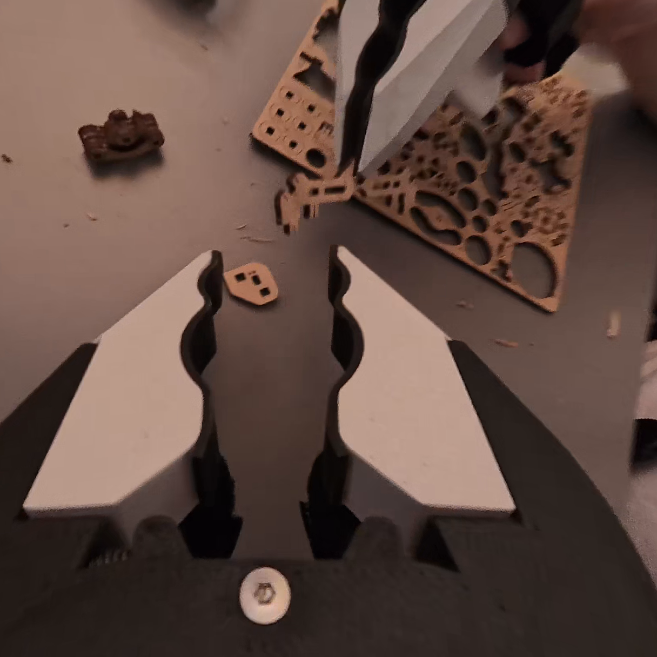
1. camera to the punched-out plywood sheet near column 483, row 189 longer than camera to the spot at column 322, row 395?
Yes
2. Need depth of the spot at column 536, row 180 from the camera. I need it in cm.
25.9 centimetres
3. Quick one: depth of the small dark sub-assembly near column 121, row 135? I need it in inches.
6.1 inches
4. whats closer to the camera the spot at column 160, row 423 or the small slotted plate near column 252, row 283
The spot at column 160, row 423
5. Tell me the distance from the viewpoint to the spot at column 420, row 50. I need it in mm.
134 millimetres
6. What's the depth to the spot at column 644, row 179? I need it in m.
0.304 metres
